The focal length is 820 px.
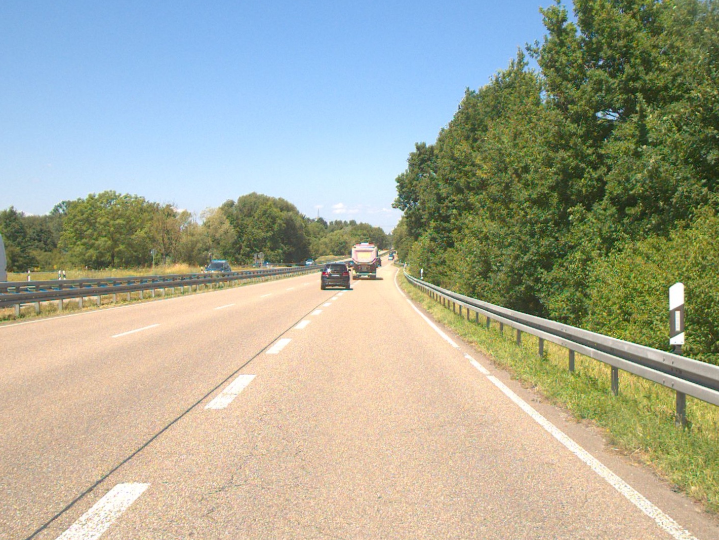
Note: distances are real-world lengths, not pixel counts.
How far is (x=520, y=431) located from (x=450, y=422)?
798 millimetres

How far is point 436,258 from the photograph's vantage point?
52.4 meters

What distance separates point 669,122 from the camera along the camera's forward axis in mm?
17941

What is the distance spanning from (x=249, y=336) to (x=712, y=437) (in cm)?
1290

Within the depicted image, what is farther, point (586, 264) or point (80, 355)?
point (586, 264)

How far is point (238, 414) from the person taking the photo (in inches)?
346

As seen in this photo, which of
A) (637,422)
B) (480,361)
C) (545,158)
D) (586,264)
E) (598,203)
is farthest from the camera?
(545,158)

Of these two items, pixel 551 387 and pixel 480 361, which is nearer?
pixel 551 387

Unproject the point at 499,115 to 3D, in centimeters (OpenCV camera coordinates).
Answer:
(639, -670, 3714)

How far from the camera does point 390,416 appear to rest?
28.3ft

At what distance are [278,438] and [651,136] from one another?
14.8 meters

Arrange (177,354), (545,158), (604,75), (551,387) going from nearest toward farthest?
(551,387)
(177,354)
(545,158)
(604,75)

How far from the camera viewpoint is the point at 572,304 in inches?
770

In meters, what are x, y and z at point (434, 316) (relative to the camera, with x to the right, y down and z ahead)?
(2.35, 1.38, 25.58)

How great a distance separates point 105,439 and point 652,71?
17.1 meters

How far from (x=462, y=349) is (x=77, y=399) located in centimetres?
808

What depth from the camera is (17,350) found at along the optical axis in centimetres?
1522

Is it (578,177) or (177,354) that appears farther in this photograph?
(578,177)

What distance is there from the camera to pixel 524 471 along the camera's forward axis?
6312 mm

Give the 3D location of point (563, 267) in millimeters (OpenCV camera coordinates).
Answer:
(5369, -53, 21358)

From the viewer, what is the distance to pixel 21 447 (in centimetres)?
698

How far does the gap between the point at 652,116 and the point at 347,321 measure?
9.78 meters

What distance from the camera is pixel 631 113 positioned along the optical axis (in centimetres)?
2246
